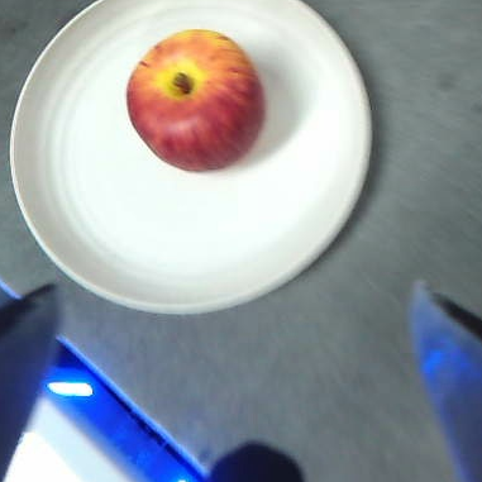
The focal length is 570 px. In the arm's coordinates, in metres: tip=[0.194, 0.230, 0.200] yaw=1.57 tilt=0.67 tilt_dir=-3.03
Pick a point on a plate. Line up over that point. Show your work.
Plate: at (154, 235)
Spot straight below the gripper: (273, 334)
Offset right in the picture ≈ -0.069 m
Offset up in the picture ≈ 0.055 m
Picture right, in the arm's axes = (cos(yaw), sin(yaw)) = (cos(1.57), sin(1.57)) = (0.001, 1.000)
Picture up, in the arm's axes = (-sin(yaw), cos(yaw)) = (-1.000, 0.001)
Move = offset right · picture right + offset up · picture up = -0.069 · (0.001, 1.000) + 0.055 · (-1.000, 0.001) = (-0.055, -0.069) m
Target = tip + move = (0.194, 0.230) + (-0.055, -0.069) = (0.139, 0.161) m
Distance to move = √((-0.055)² + (-0.069)²) = 0.088 m
Lined up already (within 0.02 m)? 0.088 ≥ 0.02, so no
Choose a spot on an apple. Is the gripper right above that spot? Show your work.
Apple: at (196, 105)
Spot straight below the gripper: (273, 334)
Offset right in the picture ≈ -0.034 m
Offset up in the picture ≈ 0.102 m
Picture right, in the arm's axes = (cos(yaw), sin(yaw)) = (cos(1.57), sin(1.57)) = (0.001, 1.000)
Picture up, in the arm's axes = (-sin(yaw), cos(yaw)) = (-1.000, 0.001)
Move = offset right · picture right + offset up · picture up = -0.034 · (0.001, 1.000) + 0.102 · (-1.000, 0.001) = (-0.102, -0.034) m
Target = tip + move = (0.194, 0.230) + (-0.102, -0.034) = (0.092, 0.196) m
Distance to move = √((-0.102)² + (-0.034)²) = 0.108 m
Lined up (within 0.02 m)? 0.108 ≥ 0.02, so no
